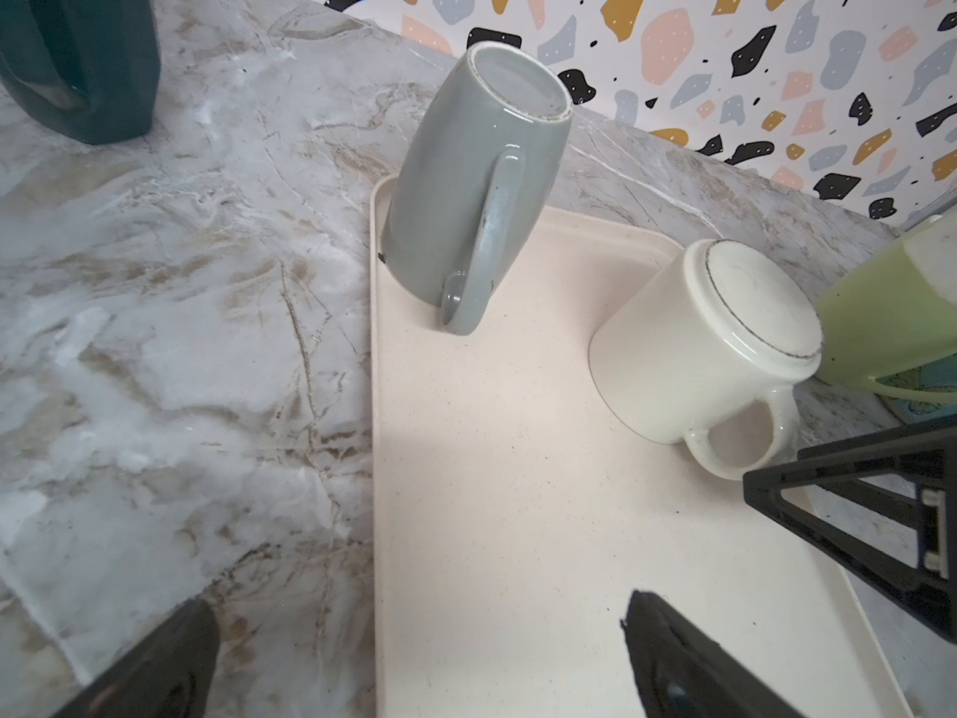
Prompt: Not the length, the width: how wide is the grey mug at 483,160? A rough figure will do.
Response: 7 centimetres or so.

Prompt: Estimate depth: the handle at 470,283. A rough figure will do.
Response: Close to 19 centimetres.

